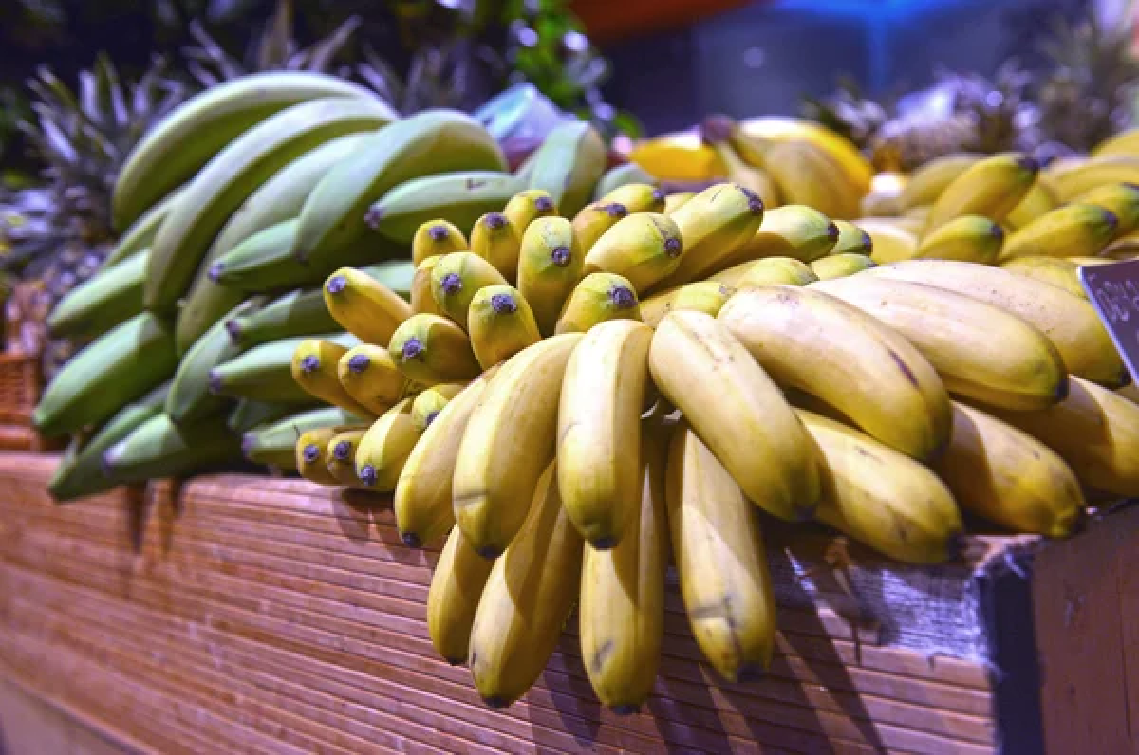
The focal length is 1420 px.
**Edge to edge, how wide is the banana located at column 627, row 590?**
The banana located at column 627, row 590: about 0.030 metres.

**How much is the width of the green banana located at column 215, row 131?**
The green banana located at column 215, row 131: about 0.037 metres.

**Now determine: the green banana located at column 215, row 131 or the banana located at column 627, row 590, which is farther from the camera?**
The green banana, by depth.

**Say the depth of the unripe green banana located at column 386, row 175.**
0.741 metres.

